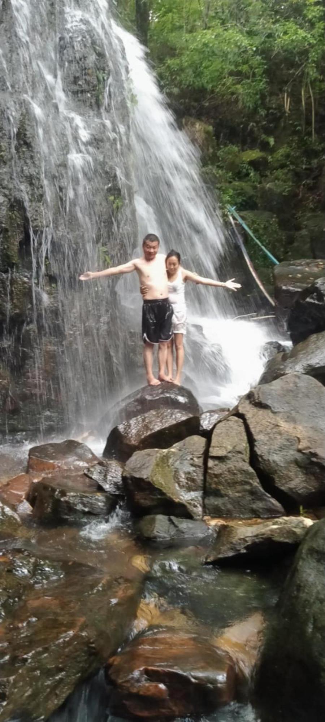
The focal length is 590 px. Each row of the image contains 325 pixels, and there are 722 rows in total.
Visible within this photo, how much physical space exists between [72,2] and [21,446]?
755 centimetres

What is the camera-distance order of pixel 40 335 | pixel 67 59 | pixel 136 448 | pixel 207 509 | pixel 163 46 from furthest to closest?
pixel 163 46 → pixel 67 59 → pixel 40 335 → pixel 136 448 → pixel 207 509

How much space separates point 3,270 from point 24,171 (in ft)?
4.30

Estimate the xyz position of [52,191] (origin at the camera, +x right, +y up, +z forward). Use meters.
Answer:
(-1.45, 2.23, 7.77)

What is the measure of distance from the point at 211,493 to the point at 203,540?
16.9 inches

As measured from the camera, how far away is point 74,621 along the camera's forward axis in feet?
10.1

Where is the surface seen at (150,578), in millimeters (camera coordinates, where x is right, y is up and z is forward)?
(-77, -1423, 3840)

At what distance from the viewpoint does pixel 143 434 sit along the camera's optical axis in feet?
18.8

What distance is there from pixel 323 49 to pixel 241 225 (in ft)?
15.2

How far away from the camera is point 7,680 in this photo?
264 centimetres

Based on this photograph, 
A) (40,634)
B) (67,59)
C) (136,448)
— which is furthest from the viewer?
(67,59)

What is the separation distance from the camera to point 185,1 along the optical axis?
15.4 metres

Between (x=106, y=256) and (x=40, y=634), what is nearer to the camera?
(x=40, y=634)

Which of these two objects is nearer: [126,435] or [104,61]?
[126,435]

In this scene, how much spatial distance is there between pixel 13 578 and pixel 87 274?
349 centimetres

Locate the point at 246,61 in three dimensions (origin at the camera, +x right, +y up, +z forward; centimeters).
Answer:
(196, 701, 1377)

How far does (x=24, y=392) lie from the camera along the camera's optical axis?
289 inches

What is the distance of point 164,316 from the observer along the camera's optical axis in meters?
6.84

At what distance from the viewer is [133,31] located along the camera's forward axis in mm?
14703

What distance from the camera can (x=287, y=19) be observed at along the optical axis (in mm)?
13953

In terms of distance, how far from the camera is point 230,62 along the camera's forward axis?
13492 mm

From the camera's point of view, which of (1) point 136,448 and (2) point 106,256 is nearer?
(1) point 136,448

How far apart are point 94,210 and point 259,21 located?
8775 mm
